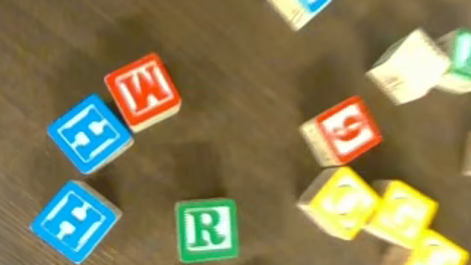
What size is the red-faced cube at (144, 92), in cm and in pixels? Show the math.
Actual span ~ 3.3 cm
Edge pixels: (129, 64), (159, 120)
Apparent span = sqrt((159 - 129)**2 + (120 - 64)**2) = 64 px
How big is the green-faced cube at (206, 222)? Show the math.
Actual span ~ 3.1 cm
Edge pixels: (205, 199), (210, 259)
Apparent span = sqrt((210 - 205)**2 + (259 - 199)**2) = 60 px
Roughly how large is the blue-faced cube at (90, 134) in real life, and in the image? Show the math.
Actual span ~ 3.2 cm
Edge pixels: (71, 110), (111, 160)
Apparent span = sqrt((111 - 71)**2 + (160 - 110)**2) = 64 px
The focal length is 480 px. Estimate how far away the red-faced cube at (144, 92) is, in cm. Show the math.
Depth = focal length * actual span / apparent span = 480 * 3.3 / 64 = 24.8 cm
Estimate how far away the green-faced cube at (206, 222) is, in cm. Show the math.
Depth = focal length * actual span / apparent span = 480 * 3.1 / 60 = 24.8 cm
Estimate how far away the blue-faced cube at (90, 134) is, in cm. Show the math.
Depth = focal length * actual span / apparent span = 480 * 3.2 / 64 = 24.0 cm
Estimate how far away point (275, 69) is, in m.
0.297
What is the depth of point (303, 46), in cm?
30.2
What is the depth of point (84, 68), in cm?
27.1
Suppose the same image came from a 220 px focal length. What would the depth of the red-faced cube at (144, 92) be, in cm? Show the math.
Depth = focal length * actual span / apparent span = 220 * 3.3 / 64 = 11.3 cm
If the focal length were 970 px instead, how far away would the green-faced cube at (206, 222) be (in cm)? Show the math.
Depth = focal length * actual span / apparent span = 970 * 3.1 / 60 = 50.1 cm
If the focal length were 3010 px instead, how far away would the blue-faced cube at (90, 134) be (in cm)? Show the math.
Depth = focal length * actual span / apparent span = 3010 * 3.2 / 64 = 150.5 cm
